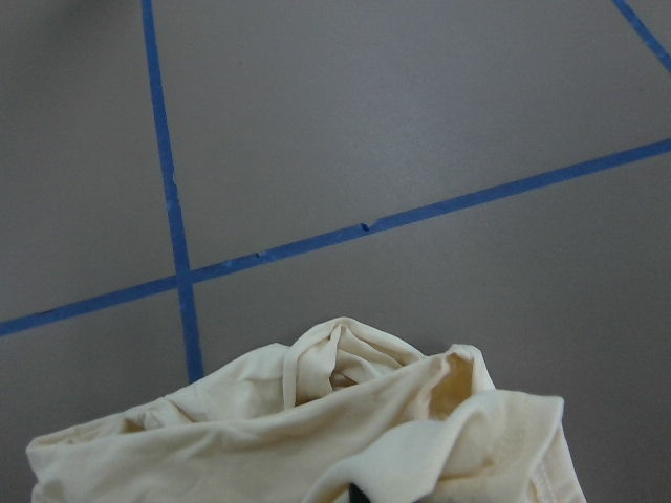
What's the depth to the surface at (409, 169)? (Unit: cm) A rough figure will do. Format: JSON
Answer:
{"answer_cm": 35}
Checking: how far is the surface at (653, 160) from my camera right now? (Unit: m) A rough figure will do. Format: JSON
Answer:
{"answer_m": 0.34}
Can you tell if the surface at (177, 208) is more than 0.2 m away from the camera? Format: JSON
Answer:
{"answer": true}
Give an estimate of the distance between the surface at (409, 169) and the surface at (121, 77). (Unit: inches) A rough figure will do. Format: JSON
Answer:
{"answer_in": 10}
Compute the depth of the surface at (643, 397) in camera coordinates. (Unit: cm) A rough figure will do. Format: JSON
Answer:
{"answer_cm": 27}
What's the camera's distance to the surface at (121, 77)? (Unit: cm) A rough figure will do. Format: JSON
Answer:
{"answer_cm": 42}
